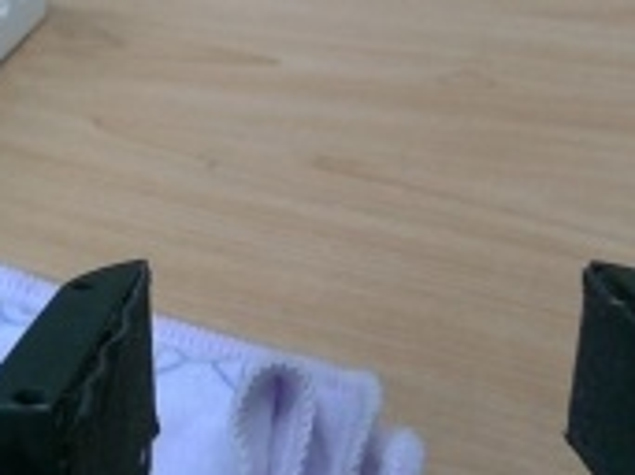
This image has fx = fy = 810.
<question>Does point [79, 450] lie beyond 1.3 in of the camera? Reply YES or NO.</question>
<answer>YES</answer>
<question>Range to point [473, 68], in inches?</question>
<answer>Around 12.0 in</answer>
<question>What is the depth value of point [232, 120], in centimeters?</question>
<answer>Around 29.6 cm</answer>
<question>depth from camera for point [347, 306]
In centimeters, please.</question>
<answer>Around 22.9 cm</answer>
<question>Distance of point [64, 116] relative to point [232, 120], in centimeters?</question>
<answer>Around 6.6 cm</answer>
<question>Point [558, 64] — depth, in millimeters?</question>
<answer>Around 301 mm</answer>
